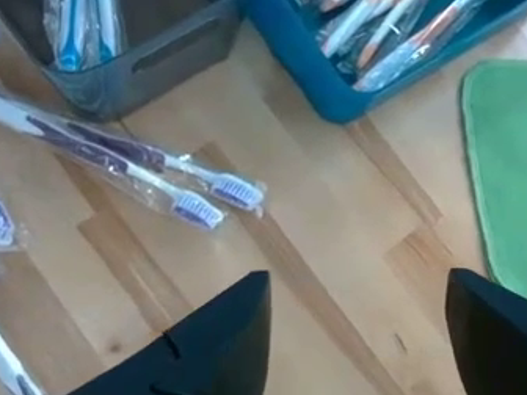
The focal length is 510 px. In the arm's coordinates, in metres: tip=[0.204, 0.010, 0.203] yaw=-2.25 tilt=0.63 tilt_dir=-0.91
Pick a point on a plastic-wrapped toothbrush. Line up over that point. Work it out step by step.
Plastic-wrapped toothbrush: at (13, 113)
Spot straight below the gripper: (280, 325)
Error right in the image ≈ -0.160 m
Error up in the image ≈ 0.114 m
Image right, in the arm's axes = (cos(yaw), sin(yaw)) = (cos(-2.25), sin(-2.25)) = (-0.628, -0.778)
Image up, in the arm's axes = (-sin(yaw), cos(yaw)) = (0.778, -0.628)
Move = error right * image right + error up * image up = -0.160 * (-0.628, -0.778) + 0.114 * (0.778, -0.628) = (0.189, 0.053) m
New position = tip + move = (0.204, 0.010) + (0.189, 0.053) = (0.393, 0.063) m
Distance to move = sqrt(0.189^2 + 0.053^2) = 0.196 m
Lined up before moving (within 0.02 m)? 0.196 >= 0.02, so no
